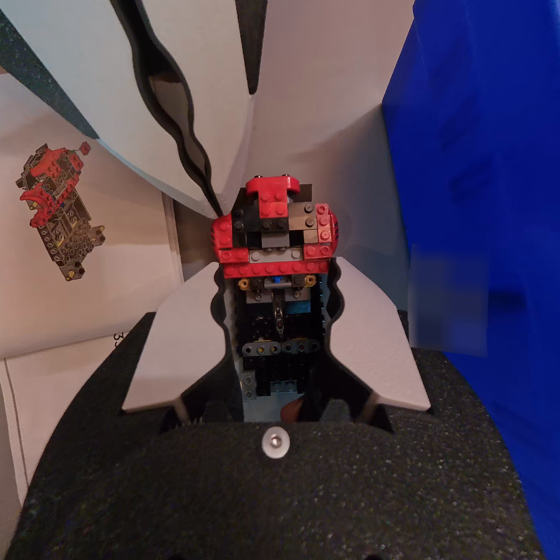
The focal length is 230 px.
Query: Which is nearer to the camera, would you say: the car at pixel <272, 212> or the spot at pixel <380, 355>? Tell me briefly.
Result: I'd say the spot at pixel <380, 355>.
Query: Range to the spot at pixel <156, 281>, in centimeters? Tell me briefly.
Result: About 13.7 centimetres.
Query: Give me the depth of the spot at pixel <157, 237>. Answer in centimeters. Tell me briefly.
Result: I'd estimate 14.1 centimetres.
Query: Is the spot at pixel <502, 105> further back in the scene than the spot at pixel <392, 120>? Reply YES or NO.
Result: NO
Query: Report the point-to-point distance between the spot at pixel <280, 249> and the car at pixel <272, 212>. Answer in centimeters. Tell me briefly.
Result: 2.1 centimetres or so.
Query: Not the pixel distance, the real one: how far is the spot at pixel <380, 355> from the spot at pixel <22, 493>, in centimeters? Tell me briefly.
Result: Just about 23.1 centimetres.
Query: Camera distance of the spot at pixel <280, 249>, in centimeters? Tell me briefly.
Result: 13.6 centimetres, roughly.
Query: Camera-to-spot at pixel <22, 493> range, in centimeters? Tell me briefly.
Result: The camera is 14.5 centimetres from the spot at pixel <22, 493>.
